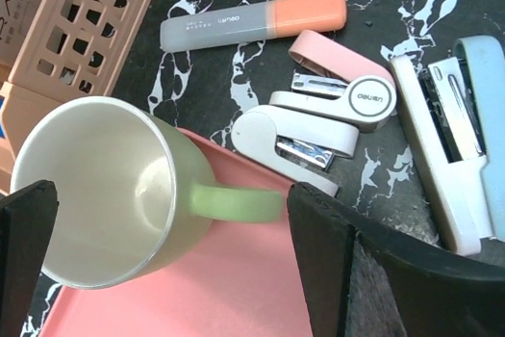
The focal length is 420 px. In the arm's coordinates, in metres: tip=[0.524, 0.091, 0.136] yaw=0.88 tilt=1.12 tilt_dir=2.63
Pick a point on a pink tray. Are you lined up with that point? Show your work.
Pink tray: at (214, 312)
Where the gripper would land if lowered vertically: (186, 194)
Gap right in the picture ≈ -0.019 m (measured parallel to the ground, though from here the point appears right of the landing spot)
Gap up in the picture ≈ -0.062 m
Picture right, in the arm's axes = (cos(yaw), sin(yaw)) = (cos(0.88), sin(0.88)) = (0.637, 0.771)
Picture up, in the arm's axes = (-sin(yaw), cos(yaw)) = (-0.771, 0.637)
Move = gap right * picture right + gap up * picture up = -0.019 * (0.637, 0.771) + (-0.062) * (-0.771, 0.637) = (0.036, -0.054) m
Target = tip + move = (0.524, 0.091) + (0.036, -0.054) = (0.560, 0.037) m
Length of the move = sqrt(0.036^2 + (-0.054)^2) = 0.065 m
Lined up (within 0.02 m)? 0.065 >= 0.02, so no
